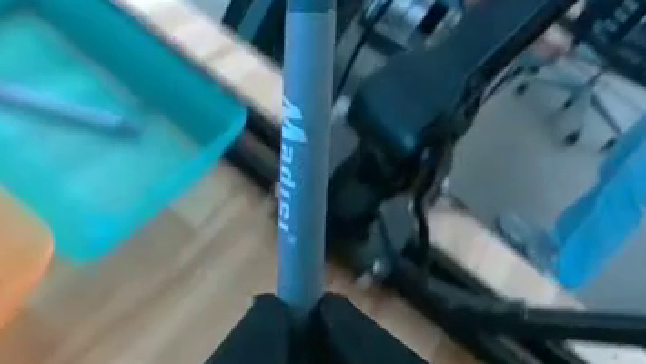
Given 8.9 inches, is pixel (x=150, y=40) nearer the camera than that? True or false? false
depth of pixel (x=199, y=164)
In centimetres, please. 45.1
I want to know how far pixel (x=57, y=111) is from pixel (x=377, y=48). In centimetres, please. 237.9
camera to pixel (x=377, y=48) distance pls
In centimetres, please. 275.0
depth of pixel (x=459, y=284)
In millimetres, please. 556
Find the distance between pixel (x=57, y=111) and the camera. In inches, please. 18.8
